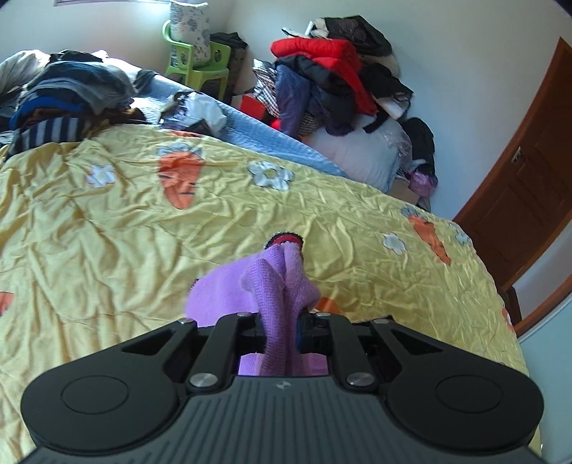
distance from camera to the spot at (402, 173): 5.2 ft
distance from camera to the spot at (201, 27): 4.7 ft
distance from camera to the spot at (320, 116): 4.2 ft
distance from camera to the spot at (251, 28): 6.1 ft
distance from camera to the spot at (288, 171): 1.9 ft
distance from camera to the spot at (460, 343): 1.3 ft
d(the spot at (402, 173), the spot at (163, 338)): 5.8 ft
